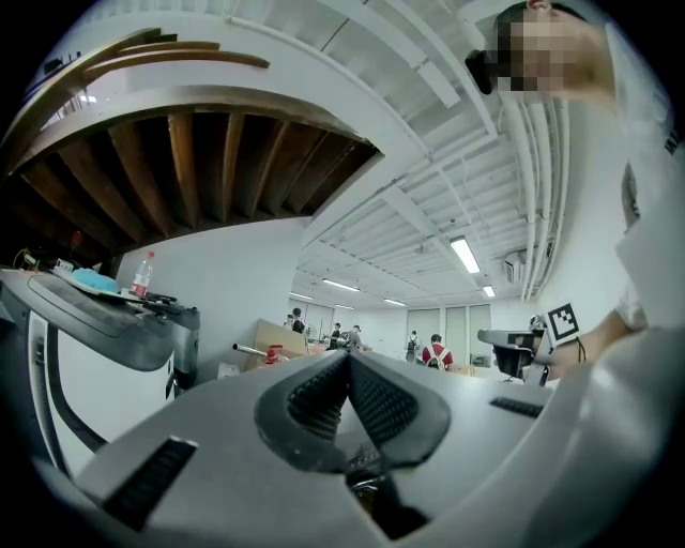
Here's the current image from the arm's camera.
Between the surface at (x=310, y=180) and the surface at (x=406, y=165), the greater distance from the camera belongs to the surface at (x=310, y=180).
Out of the surface at (x=246, y=297) and the surface at (x=383, y=218), closest to the camera is the surface at (x=246, y=297).
The range offset of the surface at (x=306, y=218) beyond the surface at (x=443, y=201) is 0.40 metres.
The surface at (x=361, y=192) has a depth from the camera of 1.39 metres.
In the real scene, the surface at (x=361, y=192) and the surface at (x=443, y=201) are separated by 0.99 metres, point to point.
The vector from the surface at (x=306, y=218) to the surface at (x=246, y=297) has a length of 1.18 metres.
